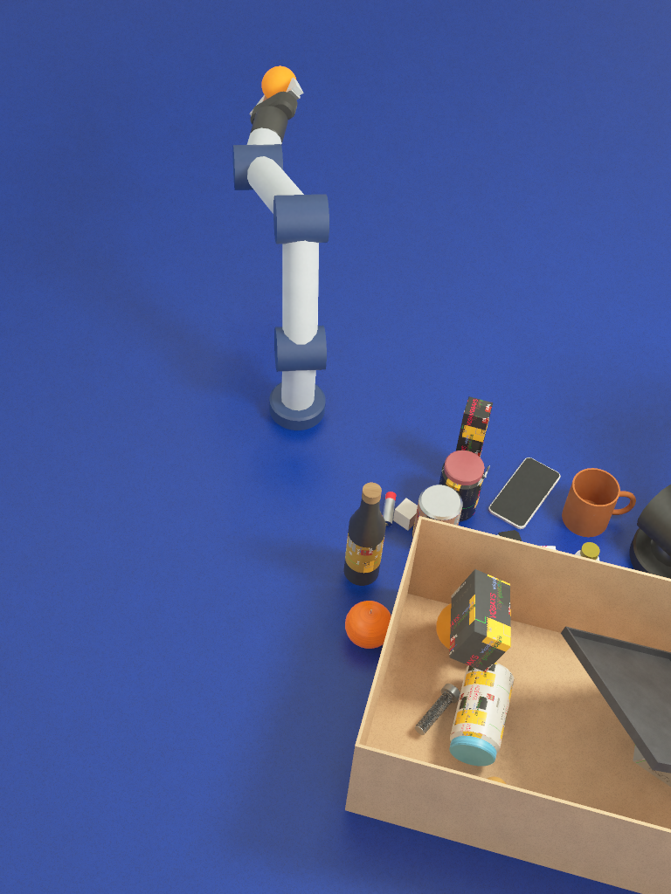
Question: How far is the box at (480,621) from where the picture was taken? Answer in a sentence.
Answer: The box at (480,621) is at a depth of 1.87m.

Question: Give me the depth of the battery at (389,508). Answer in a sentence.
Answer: The camera sees the battery at (389,508) at a depth of 2.20m.

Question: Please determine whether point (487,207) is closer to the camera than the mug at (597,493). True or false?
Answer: False.

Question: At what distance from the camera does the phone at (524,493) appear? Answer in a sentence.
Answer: From the lens, the phone at (524,493) is about 2.25m away.

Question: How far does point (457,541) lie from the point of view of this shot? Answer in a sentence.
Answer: The distance between the lens and point (457,541) is 1.97m.

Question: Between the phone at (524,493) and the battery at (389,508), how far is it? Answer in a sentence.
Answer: From the battery at (389,508) to the phone at (524,493) it is 0.25m.

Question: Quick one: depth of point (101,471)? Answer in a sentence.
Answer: The distance between the camera and point (101,471) comes out to 2.24m.

